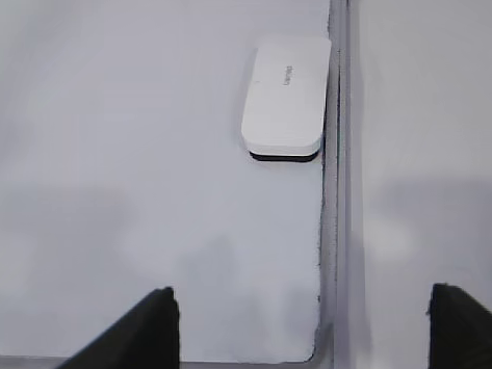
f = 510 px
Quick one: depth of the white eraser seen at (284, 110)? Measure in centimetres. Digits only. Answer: 38.1
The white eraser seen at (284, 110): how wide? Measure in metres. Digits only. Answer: 0.060
